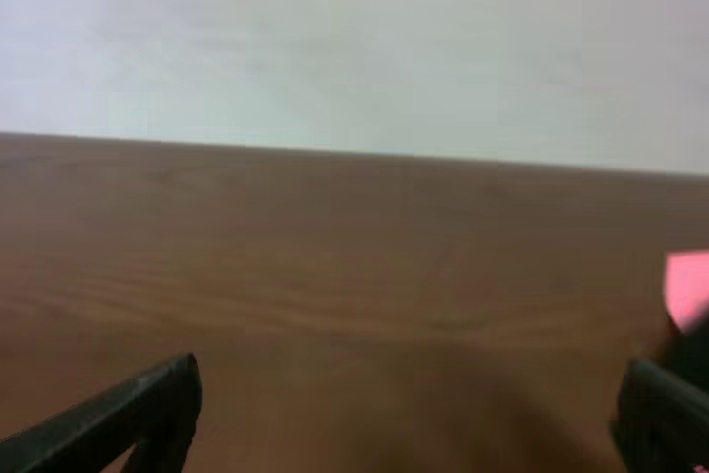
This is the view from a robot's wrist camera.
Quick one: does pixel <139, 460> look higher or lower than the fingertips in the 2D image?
lower
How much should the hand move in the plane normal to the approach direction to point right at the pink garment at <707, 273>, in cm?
28.5 cm to the right, then 13.2 cm down
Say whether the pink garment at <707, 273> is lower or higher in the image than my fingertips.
higher
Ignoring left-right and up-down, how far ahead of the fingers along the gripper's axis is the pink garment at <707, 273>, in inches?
11.2 in
